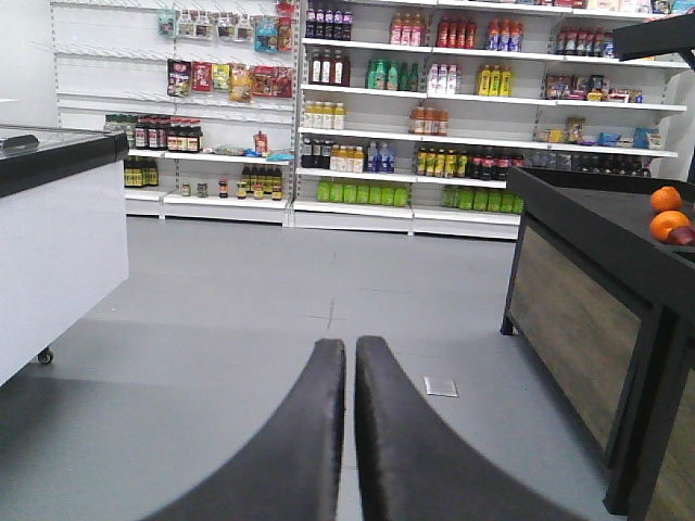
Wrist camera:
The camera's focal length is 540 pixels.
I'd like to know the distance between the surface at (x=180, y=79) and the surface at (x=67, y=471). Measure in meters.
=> About 3.154 m apart.
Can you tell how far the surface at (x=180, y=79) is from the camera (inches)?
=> Its depth is about 156.7 in.
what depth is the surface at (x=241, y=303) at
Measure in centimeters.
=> Estimated at 257.1 cm.
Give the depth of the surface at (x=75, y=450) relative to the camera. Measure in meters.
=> Looks like 1.520 m.
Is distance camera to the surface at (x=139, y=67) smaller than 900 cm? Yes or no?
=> yes
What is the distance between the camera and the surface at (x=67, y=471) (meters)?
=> The depth is 1.440 m.
